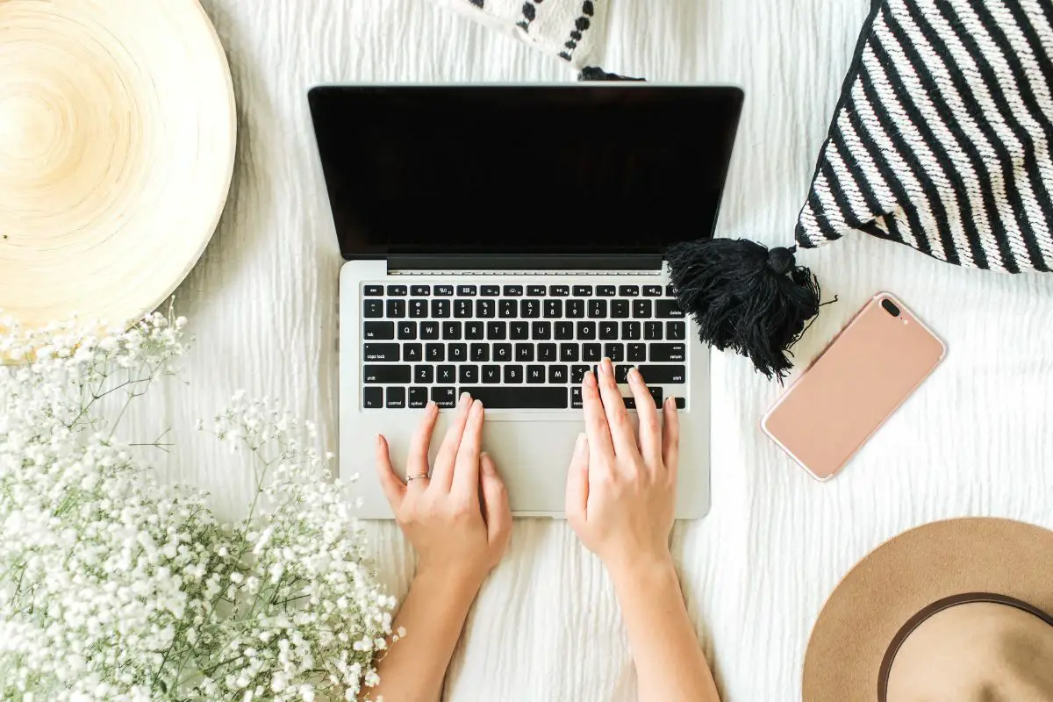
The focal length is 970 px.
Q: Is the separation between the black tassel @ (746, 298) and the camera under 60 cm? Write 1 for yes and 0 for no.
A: 0
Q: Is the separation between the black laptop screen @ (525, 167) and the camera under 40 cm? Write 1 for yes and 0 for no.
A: 0
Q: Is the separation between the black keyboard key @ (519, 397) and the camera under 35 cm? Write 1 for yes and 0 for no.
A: 0
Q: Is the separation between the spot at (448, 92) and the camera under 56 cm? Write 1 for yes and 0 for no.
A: 0
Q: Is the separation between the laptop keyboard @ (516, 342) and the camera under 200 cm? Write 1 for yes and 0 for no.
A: 1
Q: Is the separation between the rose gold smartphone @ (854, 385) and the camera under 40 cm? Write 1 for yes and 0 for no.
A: 0
